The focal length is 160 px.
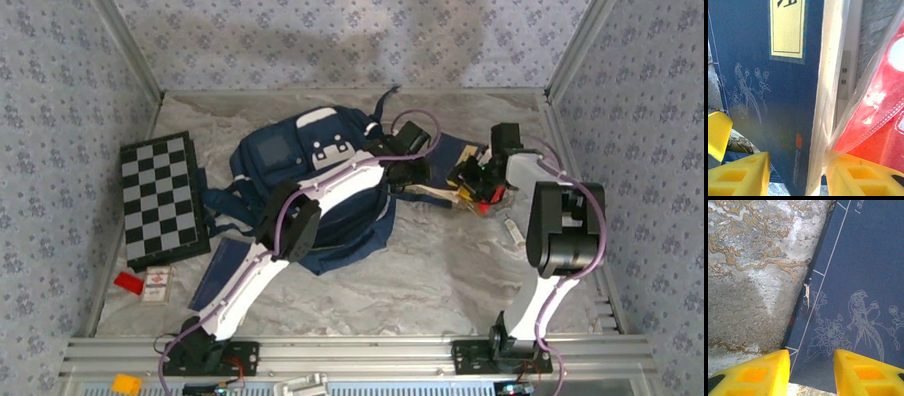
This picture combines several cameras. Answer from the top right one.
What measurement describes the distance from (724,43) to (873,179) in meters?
0.14

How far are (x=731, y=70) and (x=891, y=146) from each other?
0.13 metres

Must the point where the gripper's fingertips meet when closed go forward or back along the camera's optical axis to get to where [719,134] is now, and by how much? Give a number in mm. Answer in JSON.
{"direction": "forward", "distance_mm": 28}

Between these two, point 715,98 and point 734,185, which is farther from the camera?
point 715,98

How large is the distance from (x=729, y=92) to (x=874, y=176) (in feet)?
0.45

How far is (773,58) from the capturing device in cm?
9.3

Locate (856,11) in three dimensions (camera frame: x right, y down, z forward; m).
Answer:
(0.026, -0.045, 0.083)

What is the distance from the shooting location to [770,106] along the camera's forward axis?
10.8 centimetres

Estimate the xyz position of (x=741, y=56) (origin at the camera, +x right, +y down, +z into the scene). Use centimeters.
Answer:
(-4.9, -3.2, 11.8)

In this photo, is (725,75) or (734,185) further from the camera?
(725,75)

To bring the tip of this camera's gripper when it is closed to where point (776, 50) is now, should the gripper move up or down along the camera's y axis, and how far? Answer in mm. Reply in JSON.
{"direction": "up", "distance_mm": 63}

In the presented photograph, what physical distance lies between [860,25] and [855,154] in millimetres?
74

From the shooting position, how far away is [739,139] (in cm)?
18.0

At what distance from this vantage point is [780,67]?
0.09m

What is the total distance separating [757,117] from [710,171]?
0.204ft

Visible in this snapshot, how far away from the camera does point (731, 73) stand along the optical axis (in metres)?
0.14

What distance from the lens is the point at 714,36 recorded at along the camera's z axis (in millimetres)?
140

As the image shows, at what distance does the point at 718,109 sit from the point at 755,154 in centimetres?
12.7

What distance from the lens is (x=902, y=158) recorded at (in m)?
0.09

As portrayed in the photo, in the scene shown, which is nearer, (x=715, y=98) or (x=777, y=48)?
(x=777, y=48)

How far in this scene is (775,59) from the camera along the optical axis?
0.09m

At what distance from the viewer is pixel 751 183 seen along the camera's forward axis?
2.32 inches

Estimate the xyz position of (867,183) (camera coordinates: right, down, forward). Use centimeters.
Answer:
(2.3, 3.2, 6.0)

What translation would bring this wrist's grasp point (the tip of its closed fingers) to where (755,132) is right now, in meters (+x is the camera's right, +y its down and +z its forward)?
(-0.040, -0.006, 0.044)

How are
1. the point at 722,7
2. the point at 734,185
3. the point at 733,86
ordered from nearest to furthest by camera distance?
the point at 734,185, the point at 722,7, the point at 733,86

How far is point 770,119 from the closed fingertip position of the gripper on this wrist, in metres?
0.04

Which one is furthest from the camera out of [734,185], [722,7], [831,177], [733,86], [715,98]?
[715,98]
